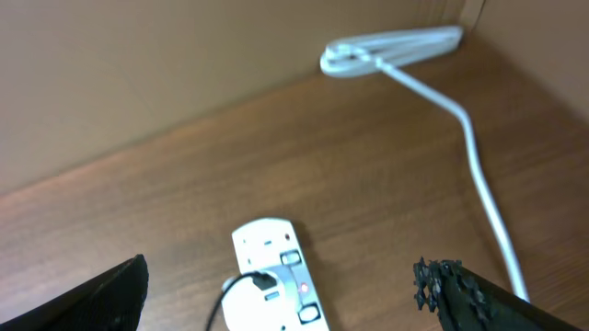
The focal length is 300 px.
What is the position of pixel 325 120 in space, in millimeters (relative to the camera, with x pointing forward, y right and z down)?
(421, 47, -62)

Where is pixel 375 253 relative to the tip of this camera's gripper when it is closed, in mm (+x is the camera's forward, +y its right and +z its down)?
(223, 90, 60)

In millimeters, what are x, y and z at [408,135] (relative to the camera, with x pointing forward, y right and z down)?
(388, 151, -38)

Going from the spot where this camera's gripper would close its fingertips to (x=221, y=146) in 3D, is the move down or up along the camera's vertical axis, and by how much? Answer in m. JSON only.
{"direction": "up", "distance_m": 0.061}

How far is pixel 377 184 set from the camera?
359 millimetres

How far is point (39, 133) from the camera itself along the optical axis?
39.6 centimetres

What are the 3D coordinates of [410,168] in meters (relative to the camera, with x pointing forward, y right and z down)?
(0.363, 0.145, 0.005)

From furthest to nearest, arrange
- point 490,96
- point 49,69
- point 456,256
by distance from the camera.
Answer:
point 490,96 > point 49,69 > point 456,256

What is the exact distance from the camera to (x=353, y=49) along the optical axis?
44.6cm

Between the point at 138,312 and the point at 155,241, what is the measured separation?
0.30 m

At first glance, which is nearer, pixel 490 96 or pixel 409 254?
pixel 409 254

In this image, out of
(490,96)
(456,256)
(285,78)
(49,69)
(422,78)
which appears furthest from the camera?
(285,78)

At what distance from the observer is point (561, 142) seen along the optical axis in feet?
1.14

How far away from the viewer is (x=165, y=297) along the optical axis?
328 millimetres

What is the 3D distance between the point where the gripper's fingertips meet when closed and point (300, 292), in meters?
0.21

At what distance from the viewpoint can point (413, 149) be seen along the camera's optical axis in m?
0.38

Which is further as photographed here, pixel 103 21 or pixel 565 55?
pixel 565 55

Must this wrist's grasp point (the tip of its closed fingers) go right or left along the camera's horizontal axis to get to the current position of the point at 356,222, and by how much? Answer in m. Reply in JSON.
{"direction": "right", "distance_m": 0.074}

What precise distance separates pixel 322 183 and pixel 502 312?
30.6cm

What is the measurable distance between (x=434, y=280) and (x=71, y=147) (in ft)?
1.64

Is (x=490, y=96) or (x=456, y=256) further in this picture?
(x=490, y=96)

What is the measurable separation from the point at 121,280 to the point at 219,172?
1.078 feet

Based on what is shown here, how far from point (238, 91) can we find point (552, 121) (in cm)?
41.9

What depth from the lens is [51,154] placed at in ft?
1.40

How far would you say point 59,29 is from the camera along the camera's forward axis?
1.029 ft

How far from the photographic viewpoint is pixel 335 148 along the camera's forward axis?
1.297 ft

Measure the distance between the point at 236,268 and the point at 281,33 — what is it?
0.31 metres
